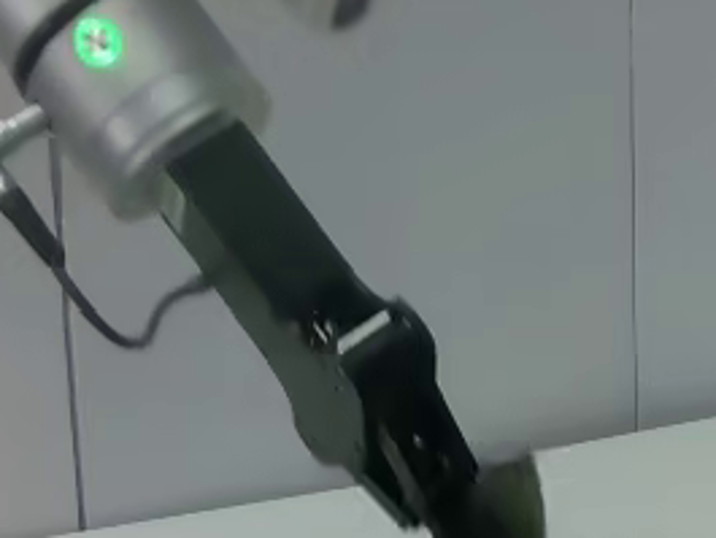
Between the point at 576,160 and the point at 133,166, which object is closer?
the point at 133,166

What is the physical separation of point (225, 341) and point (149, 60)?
0.428 metres

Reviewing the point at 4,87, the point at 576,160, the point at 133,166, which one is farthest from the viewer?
the point at 576,160

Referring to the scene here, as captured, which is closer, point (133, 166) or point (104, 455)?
point (133, 166)

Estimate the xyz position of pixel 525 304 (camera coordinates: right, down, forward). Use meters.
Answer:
(0.106, 0.022, 1.035)

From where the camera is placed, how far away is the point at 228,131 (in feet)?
1.738

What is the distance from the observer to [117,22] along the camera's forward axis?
0.521m

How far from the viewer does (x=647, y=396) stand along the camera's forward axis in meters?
1.091

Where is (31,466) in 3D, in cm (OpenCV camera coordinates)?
(-17.6, 10.6, 88.3)

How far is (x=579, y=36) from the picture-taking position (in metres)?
1.031

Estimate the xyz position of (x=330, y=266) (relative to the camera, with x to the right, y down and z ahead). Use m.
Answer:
(-0.009, -0.001, 0.527)

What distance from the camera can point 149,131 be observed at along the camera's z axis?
0.516m

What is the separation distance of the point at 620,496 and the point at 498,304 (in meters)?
0.167

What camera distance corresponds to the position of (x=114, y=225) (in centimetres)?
89.6

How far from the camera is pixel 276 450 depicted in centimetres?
95.6

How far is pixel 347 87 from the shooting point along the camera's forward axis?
955 millimetres

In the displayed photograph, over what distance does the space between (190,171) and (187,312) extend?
40.6 cm

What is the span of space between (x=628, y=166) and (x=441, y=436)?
22.50 inches

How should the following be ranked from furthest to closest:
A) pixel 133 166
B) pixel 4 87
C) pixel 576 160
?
pixel 576 160 > pixel 4 87 > pixel 133 166

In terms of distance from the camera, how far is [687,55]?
107.5cm

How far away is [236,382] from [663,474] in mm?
256

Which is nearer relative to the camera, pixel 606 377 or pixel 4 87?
pixel 4 87

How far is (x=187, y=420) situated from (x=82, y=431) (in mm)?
62
